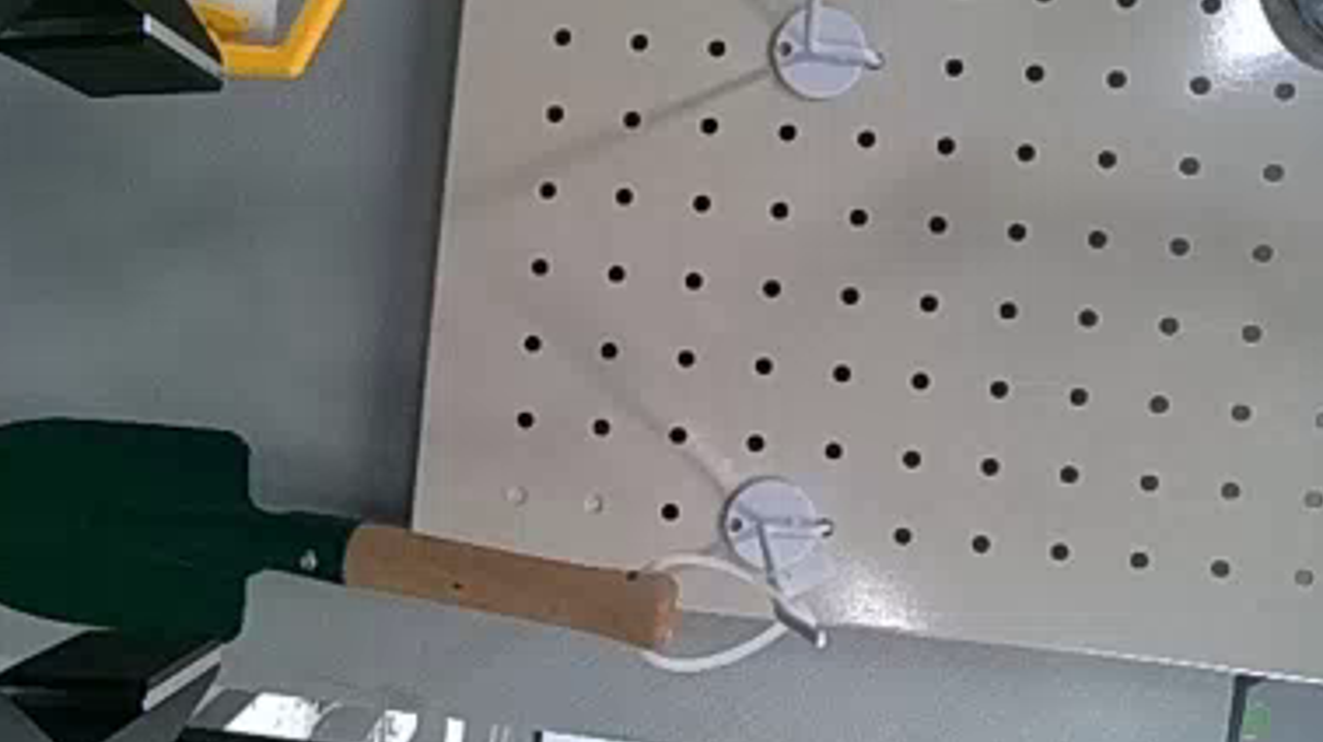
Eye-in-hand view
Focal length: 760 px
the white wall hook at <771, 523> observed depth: 28.1 cm.
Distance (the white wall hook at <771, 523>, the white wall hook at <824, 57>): 17.3 cm.
